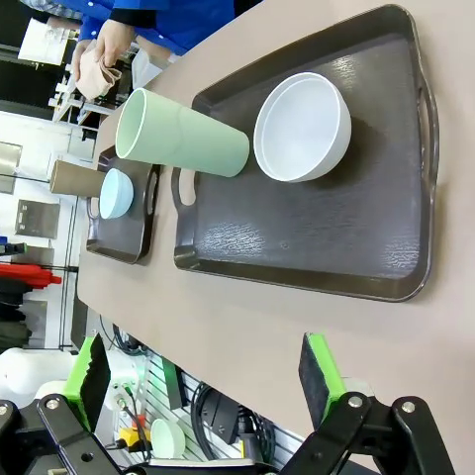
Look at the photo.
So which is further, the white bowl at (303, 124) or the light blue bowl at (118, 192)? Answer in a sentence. Between the light blue bowl at (118, 192) and the white bowl at (303, 124), the one that lies farther from the camera is the light blue bowl.
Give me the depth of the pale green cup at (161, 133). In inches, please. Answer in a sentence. The camera sees the pale green cup at (161, 133) at a depth of 15.1 inches.
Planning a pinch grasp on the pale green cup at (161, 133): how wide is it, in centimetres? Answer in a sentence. The real width of the pale green cup at (161, 133) is roughly 7.1 centimetres.
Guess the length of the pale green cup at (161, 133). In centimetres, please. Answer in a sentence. The physical length of the pale green cup at (161, 133) comes to roughly 17.4 centimetres.
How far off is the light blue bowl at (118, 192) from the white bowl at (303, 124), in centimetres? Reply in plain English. Straight-line distance, the white bowl at (303, 124) to the light blue bowl at (118, 192): 45.2 centimetres.
